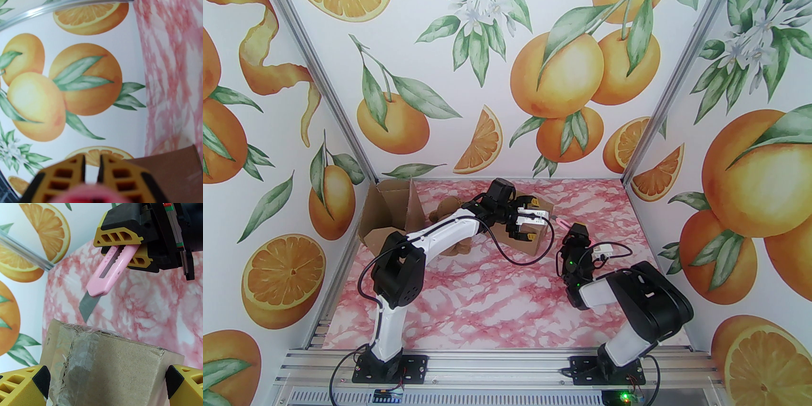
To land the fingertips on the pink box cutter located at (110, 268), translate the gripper one centimetre to the right, six centimetres up and six centimetres forward.
